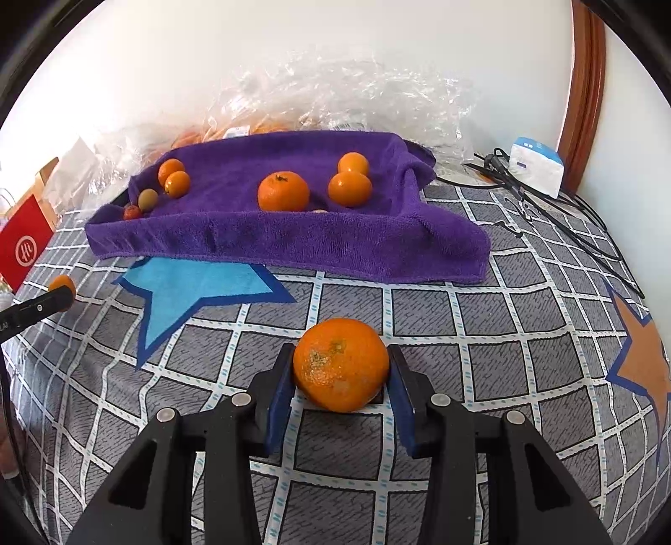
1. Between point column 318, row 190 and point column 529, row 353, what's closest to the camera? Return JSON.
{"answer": "point column 529, row 353"}
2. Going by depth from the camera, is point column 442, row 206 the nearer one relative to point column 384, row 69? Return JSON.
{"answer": true}
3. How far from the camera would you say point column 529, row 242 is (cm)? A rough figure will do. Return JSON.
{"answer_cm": 18}
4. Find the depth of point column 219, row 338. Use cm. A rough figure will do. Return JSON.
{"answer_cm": 13}
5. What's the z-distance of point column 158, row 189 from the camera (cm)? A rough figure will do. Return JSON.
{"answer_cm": 26}
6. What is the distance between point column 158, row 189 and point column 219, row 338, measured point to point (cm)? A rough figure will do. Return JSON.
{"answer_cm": 26}
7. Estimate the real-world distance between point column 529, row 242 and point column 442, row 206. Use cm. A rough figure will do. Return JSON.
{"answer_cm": 9}
